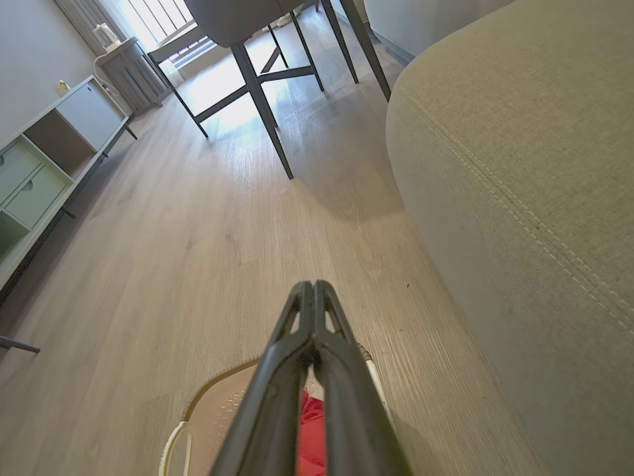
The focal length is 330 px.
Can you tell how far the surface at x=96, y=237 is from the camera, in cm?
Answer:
About 158.7 centimeters from the camera.
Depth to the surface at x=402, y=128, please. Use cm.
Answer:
Roughly 42.1 centimeters from the viewpoint.
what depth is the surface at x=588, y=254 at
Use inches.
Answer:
I'd estimate 7.7 inches.
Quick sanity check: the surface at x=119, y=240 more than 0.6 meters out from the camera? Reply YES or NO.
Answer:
YES
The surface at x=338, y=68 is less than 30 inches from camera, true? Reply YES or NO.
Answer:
NO
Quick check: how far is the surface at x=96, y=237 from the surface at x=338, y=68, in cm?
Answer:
About 146.4 centimeters apart.
